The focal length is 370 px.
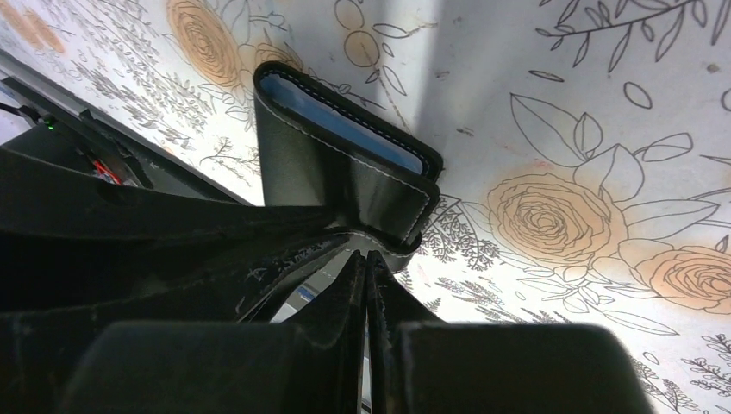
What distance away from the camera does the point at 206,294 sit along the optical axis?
0.09 metres

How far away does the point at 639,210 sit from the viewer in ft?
0.32

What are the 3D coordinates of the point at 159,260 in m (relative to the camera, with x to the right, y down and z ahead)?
(-0.052, 0.012, 0.091)

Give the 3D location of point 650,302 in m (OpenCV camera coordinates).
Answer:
(0.088, 0.028, 0.116)

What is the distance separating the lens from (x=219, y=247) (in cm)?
10.6

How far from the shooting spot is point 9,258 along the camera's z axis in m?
0.06

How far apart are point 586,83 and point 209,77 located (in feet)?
0.50

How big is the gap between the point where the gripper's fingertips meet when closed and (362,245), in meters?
0.005

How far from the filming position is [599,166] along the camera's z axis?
3.71 inches

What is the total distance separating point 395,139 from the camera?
0.12 metres

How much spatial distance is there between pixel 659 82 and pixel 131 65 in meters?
0.24

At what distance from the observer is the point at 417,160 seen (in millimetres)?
123

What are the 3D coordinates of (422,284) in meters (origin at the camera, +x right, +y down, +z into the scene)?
(0.027, 0.037, 0.191)

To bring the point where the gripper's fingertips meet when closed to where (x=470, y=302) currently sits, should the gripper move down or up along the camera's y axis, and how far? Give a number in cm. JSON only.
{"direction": "down", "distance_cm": 2.5}

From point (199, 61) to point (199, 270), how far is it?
102mm

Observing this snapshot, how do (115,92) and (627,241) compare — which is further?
(115,92)

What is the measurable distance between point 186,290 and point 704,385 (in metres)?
0.17

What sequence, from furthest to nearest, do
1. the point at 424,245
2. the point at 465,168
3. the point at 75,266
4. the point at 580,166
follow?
1. the point at 424,245
2. the point at 465,168
3. the point at 580,166
4. the point at 75,266

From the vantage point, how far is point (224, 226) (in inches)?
4.12

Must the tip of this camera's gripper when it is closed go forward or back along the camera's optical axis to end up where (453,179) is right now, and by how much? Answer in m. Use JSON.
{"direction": "back", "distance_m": 0.023}

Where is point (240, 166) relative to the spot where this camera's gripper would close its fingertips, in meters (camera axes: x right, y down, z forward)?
(-0.074, -0.045, 0.066)

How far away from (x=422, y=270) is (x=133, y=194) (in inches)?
5.04

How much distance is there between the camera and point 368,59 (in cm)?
11.1

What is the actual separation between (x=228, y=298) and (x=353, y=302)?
3.1 cm

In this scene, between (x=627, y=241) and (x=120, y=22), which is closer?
(x=627, y=241)

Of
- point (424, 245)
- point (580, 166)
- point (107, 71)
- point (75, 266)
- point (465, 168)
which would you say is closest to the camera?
point (75, 266)
